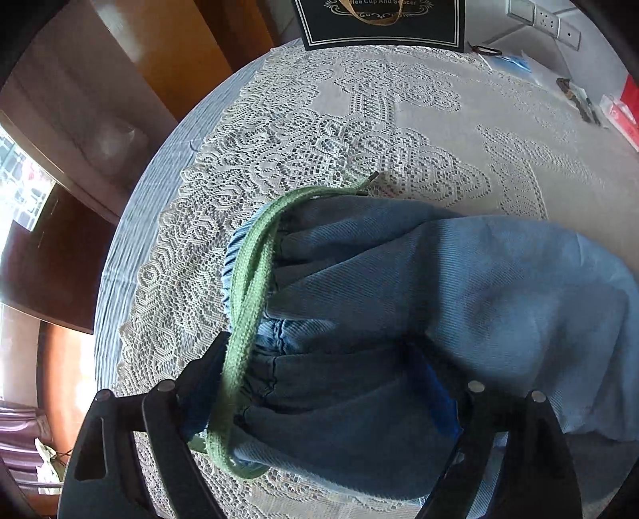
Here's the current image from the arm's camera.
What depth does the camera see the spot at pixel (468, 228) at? ~0.114 m.
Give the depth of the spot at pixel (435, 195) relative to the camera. ~0.156 m.
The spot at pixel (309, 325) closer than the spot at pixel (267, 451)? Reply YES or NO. NO.
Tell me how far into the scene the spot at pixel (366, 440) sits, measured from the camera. ~0.081 m.
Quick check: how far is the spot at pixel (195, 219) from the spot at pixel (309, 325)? ~0.165 m.
